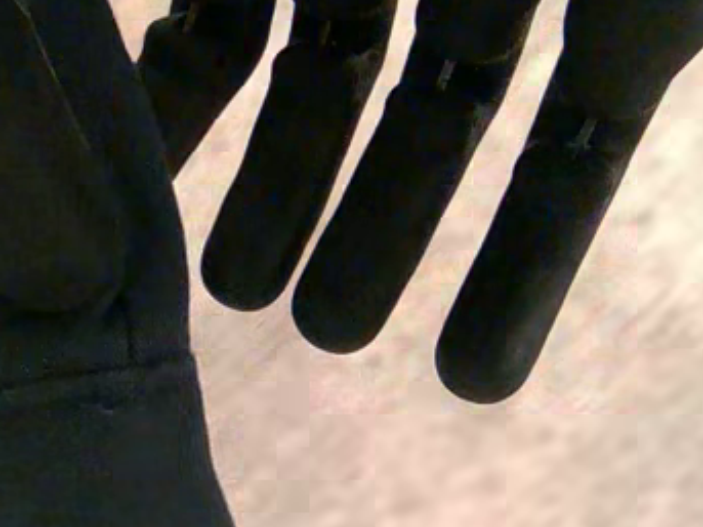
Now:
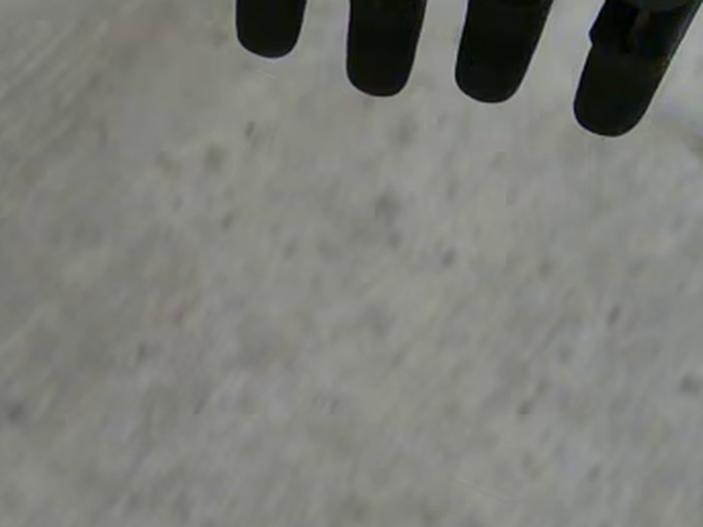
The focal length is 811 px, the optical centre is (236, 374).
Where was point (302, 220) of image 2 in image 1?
[438, 407]
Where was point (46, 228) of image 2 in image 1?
[263, 415]
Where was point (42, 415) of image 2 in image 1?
out of view
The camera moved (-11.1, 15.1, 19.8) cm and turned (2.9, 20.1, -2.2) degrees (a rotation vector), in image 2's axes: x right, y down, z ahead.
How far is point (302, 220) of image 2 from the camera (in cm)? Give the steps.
Same point in image 1: (438, 407)
Lens distortion: small
Corrected for the turn = (438, 407) rotated by (-2.9, -20.1, 2.2) degrees = (147, 450)
Disparity in y = 450 - 220 = 230 px
Pixels from centre = 450 - 374 = 76 px
Depth = (focal length × move down - pixels from centre × move ahead) / disparity = (811 × 15.1 - 76 × 19.8) / 230 = (12246.1 - 1504.8) / 230 = 10741.3 / 230 = 46.7 cm
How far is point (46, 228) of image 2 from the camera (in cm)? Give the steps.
Same point in image 1: (263, 415)
Lens distortion: small
Corrected for the turn = (263, 415) rotated by (-2.9, -20.1, 2.2) degrees = (-34, 455)
Disparity in y = 455 - 228 = 227 px
Pixels from centre = 455 - 374 = 81 px
Depth = (focal length × move down - pixels from centre × move ahead) / disparity = (811 × 15.1 - 81 × 19.8) / 227 = (12246.1 - 1603.8) / 227 = 10642.3 / 227 = 46.9 cm
